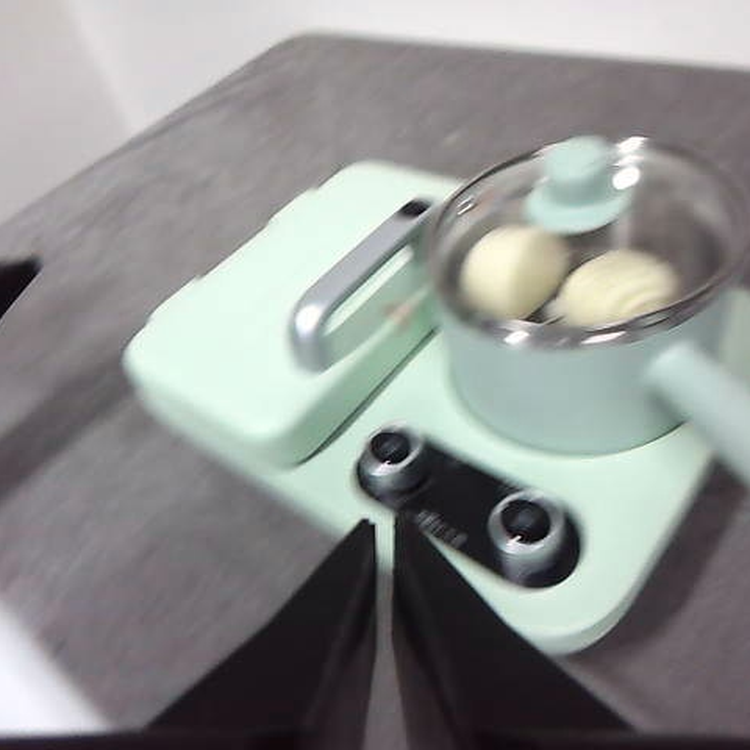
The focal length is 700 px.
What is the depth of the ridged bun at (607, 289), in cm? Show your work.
Real size ≈ 6.7 cm
Edge pixels: (548, 312), (669, 267)
Apparent size = √((669 - 548)² + (312 - 267)²) = 129 px
Depth = focal length · real size / apparent size = 700 · 6.7 / 129 = 36.4 cm
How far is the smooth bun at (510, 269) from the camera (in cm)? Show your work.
Real size ≈ 5.0 cm
Edge pixels: (480, 239), (542, 301)
Apparent size = √((542 - 480)² + (301 - 239)²) = 88 px
Depth = focal length · real size / apparent size = 700 · 5.0 / 88 = 39.8 cm
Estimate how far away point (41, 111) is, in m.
1.440
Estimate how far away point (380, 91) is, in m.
0.873
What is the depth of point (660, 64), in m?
0.763
